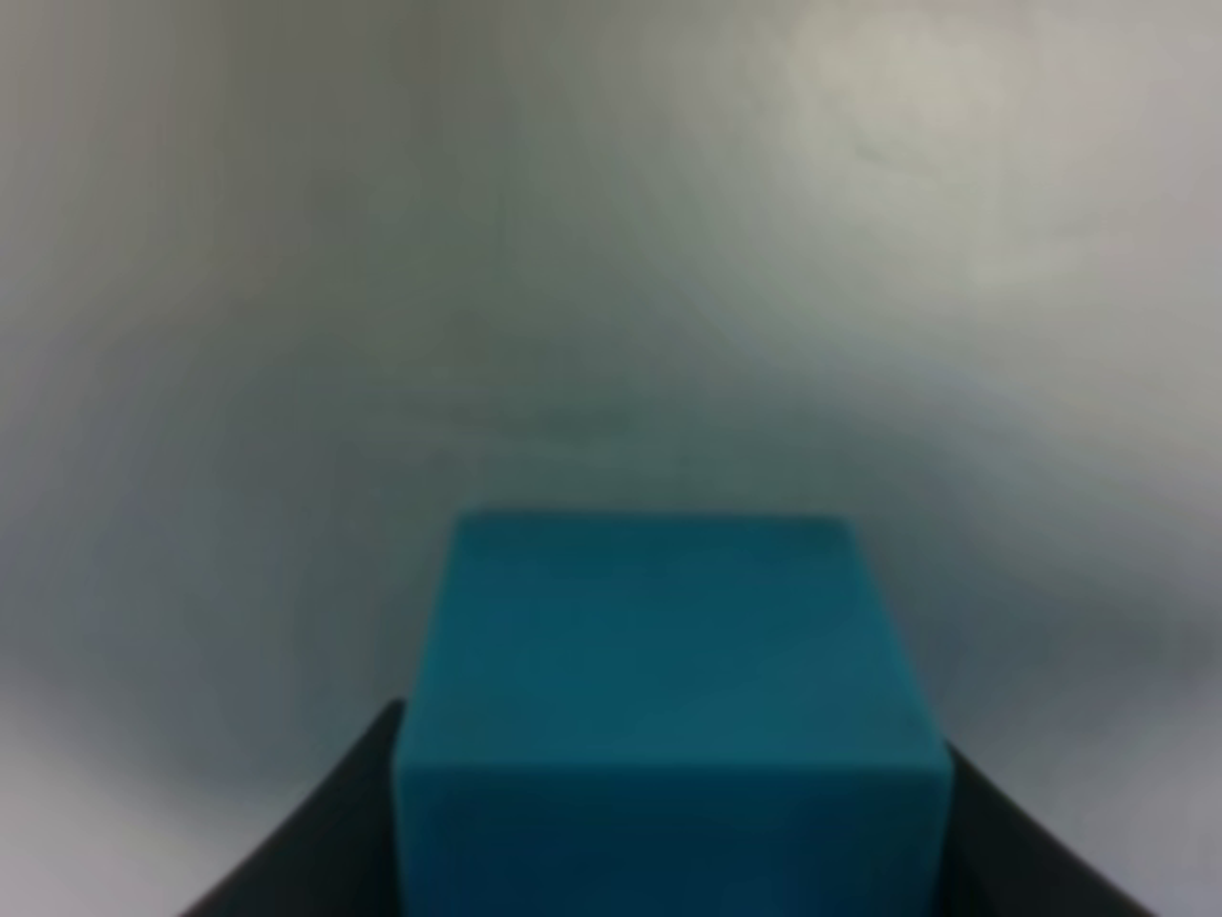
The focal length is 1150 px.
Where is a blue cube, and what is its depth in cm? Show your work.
Position in the image: (671, 707)
Edges: (405, 714), (928, 714)
Apparent span = 928 − 405 = 523 px
Physical span ≈ 4.3 cm
Distance = focal length × physical span ÷ apparent span = 1150 × 4.3 ÷ 523 = 9.5 cm
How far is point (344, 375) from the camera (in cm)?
10.9
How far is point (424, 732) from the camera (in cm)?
8.9
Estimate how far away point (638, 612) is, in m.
0.103
